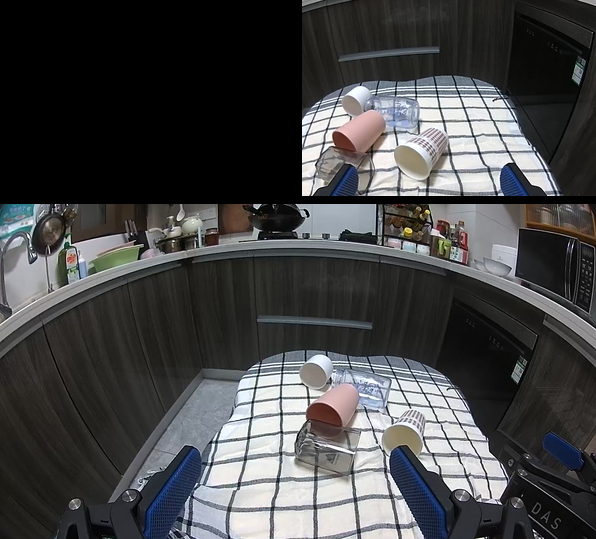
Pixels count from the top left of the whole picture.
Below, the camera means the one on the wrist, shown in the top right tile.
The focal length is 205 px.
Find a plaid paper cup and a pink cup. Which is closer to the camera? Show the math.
Plaid paper cup: at (421, 152), depth ~ 32.3 cm
Pink cup: at (359, 130), depth ~ 38.2 cm
Depths: 32.3 < 38.2
Answer: plaid paper cup
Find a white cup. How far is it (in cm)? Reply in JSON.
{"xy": [356, 100], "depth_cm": 48.7}
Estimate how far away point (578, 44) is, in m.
0.478
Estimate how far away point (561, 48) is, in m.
0.578
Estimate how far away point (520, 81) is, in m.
0.986
